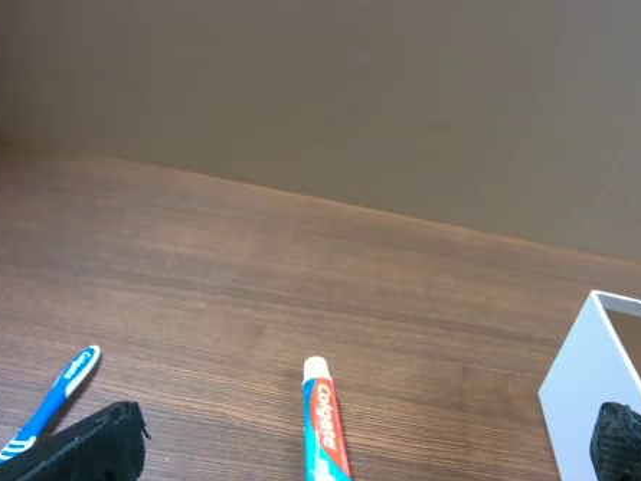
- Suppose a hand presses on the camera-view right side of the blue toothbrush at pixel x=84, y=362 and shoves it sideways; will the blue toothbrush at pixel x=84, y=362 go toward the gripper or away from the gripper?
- away from the gripper
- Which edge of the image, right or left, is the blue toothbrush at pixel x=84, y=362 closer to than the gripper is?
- left
